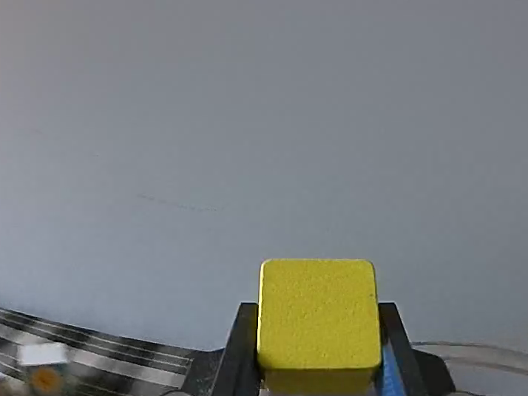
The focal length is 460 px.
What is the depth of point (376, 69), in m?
0.337
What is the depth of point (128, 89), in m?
0.347
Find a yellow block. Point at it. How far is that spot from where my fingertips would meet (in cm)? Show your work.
Where the fingertips would meet: at (316, 324), depth ≈ 12.9 cm
Yellow block: at (318, 309), depth ≈ 10.4 cm
Forward = object depth − fingertip depth = 10.4 − 12.9 = -2.5 cm
Right of the fingertips ≈ 0.0 cm
Down from the fingertips ≈ -1.1 cm
Distance = √(forward² + right² + down²) = √((-2.5)² + 0.0² + (-1.1)²) = 2.7 cm
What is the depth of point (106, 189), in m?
0.363
